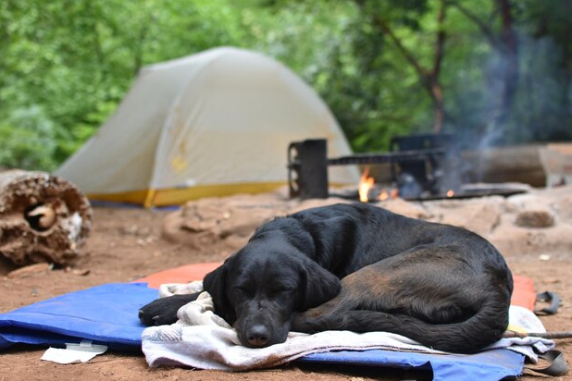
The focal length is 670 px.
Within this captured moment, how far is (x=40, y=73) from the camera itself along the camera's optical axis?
53.4 ft

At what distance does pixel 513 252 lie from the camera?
6453 mm

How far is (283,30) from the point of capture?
21215 millimetres

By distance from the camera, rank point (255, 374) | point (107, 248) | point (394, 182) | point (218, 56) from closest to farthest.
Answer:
point (255, 374)
point (107, 248)
point (394, 182)
point (218, 56)

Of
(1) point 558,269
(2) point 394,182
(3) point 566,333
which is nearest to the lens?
(3) point 566,333

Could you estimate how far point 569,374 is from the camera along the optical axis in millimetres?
3069

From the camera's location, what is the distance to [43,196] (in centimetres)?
595

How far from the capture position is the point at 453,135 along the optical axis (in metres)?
9.19

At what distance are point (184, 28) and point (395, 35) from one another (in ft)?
18.8

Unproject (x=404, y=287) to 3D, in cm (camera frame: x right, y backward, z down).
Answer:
(57, -319, 46)

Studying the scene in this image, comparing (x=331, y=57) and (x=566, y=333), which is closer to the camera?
(x=566, y=333)

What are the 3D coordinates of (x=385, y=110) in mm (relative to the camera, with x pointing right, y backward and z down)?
(2375, -15900, -1911)

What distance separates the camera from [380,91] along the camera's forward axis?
52.1ft

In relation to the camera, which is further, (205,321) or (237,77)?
(237,77)

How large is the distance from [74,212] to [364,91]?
35.0 ft

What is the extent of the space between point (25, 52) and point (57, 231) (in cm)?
863

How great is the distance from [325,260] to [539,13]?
11157 millimetres

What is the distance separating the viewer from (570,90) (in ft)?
44.1

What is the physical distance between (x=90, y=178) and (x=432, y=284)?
9207 mm

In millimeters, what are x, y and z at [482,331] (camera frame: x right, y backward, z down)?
(912, -3092, 655)

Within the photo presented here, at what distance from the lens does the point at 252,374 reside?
289 centimetres

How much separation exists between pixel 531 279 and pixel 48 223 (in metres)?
4.19
